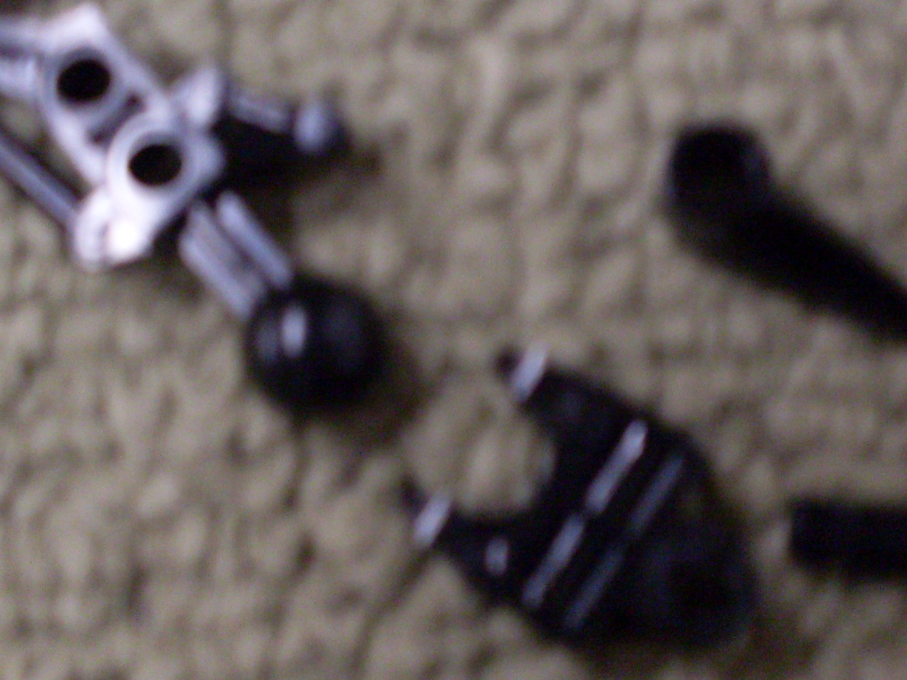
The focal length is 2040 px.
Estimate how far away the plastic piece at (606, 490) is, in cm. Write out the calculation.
Edges: (407, 481), (692, 646)
True span ≈ 2.3 cm
Apparent span = sqrt((692 - 407)^2 + (646 - 481)^2) = 329 px
Depth = focal length * true span / apparent span = 2040 * 2.3 / 329 = 14.3 cm
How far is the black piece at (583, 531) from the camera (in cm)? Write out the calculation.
Edges: (497, 369), (748, 556)
True span ≈ 2.2 cm
Apparent span = sqrt((748 - 497)^2 + (556 - 369)^2) = 313 px
Depth = focal length * true span / apparent span = 2040 * 2.2 / 313 = 14.3 cm
